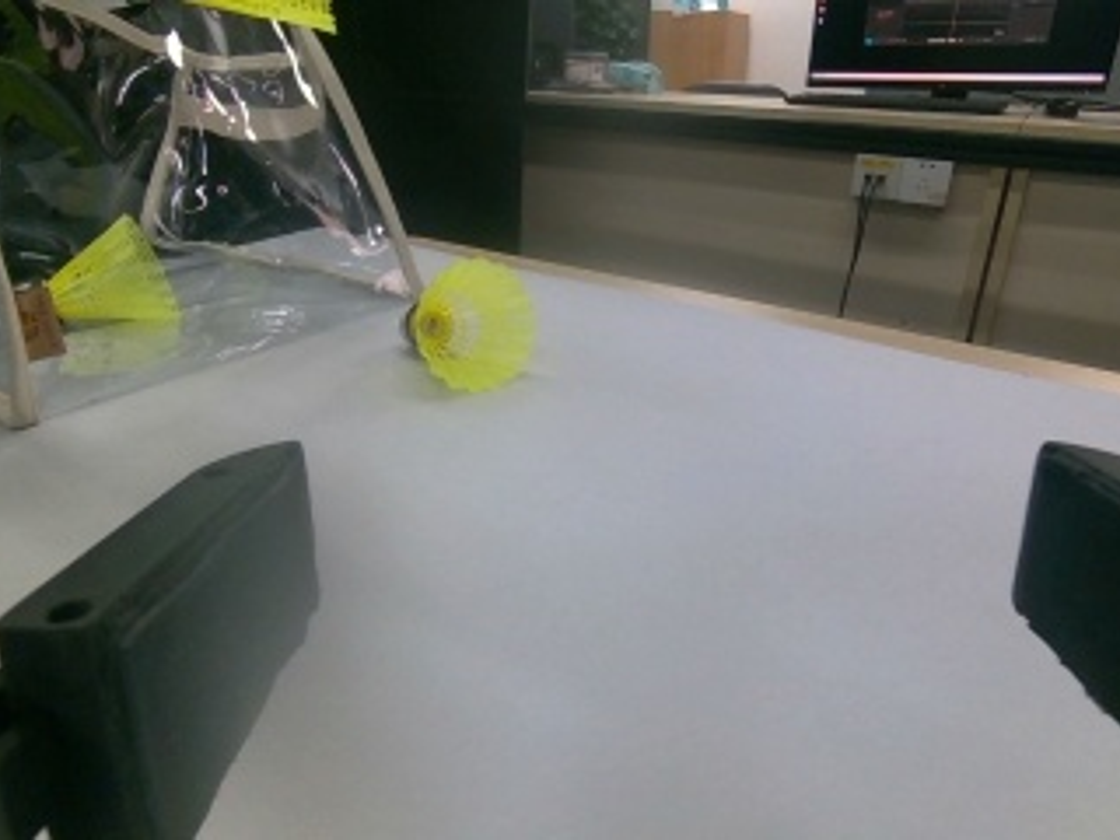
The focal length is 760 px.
Without touching the camera, which way should the bag at pixel x=127, y=215 be moved sideways so that it's centred horizontally in the frame? Right
Would you say the yellow plastic shuttlecock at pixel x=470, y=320 is wider than 0.11 m? No
Seen from the wrist camera, is moving the bag at pixel x=127, y=215 toward the yellow plastic shuttlecock a move to the right or to the left? Right
